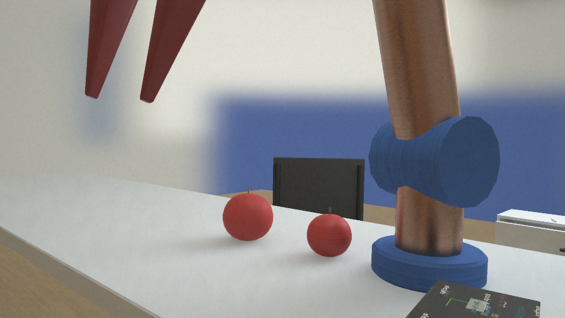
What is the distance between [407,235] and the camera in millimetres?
471

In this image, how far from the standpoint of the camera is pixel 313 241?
545 mm

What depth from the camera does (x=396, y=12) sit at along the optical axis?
0.428 m

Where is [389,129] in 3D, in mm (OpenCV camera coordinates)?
(138, -38, 501)

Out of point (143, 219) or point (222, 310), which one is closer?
point (222, 310)

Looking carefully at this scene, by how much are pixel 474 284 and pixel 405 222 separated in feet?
0.321

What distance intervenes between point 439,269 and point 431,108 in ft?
0.587

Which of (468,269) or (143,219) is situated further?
(143,219)

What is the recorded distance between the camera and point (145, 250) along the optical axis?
575 mm

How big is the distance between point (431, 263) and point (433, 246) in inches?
1.11

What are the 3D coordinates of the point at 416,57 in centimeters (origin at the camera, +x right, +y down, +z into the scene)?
(14.8, -11.2, 43.0)

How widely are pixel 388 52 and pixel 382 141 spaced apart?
4.34 inches

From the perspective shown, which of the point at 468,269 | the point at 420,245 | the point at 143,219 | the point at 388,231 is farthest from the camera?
the point at 143,219

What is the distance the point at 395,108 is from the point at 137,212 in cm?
61.6

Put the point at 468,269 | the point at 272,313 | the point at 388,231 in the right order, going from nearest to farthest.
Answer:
the point at 272,313, the point at 468,269, the point at 388,231

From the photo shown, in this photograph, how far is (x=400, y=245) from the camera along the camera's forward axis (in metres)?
0.482

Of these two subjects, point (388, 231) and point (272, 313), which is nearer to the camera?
point (272, 313)

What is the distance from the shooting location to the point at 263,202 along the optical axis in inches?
24.62

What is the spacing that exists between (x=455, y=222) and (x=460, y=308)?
0.548 ft

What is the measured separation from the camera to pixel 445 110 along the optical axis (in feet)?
1.441

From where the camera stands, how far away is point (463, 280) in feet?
1.407

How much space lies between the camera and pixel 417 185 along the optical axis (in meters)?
0.451

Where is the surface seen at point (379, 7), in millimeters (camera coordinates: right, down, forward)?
(111, -173, 445)
